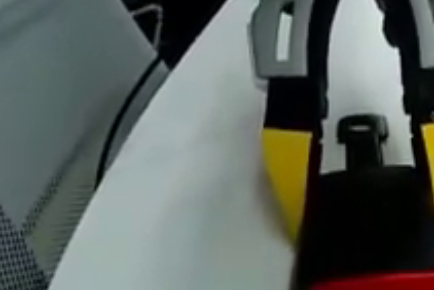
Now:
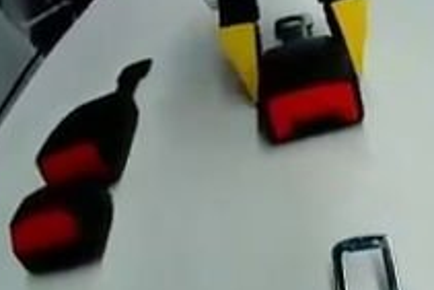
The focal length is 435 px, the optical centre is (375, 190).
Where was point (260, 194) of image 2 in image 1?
out of view
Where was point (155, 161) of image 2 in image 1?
out of view
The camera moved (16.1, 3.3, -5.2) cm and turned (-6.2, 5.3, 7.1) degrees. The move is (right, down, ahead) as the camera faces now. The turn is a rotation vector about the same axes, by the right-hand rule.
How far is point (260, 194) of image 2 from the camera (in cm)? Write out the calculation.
Same point in image 1: out of view, so can't triangulate
Depth ~ 19.5 cm
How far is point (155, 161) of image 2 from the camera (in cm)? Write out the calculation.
Same point in image 1: out of view, so can't triangulate
Depth ~ 22.1 cm
